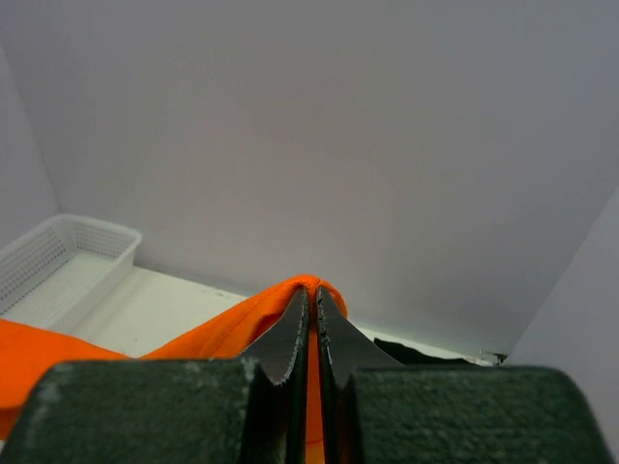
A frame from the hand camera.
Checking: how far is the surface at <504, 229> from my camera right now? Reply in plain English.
It's about 0.72 m away.
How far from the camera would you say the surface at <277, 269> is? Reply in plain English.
0.92 m.
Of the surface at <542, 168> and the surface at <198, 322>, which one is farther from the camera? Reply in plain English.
The surface at <198, 322> is the more distant one.
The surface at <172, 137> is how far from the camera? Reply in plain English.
0.79 m, roughly.
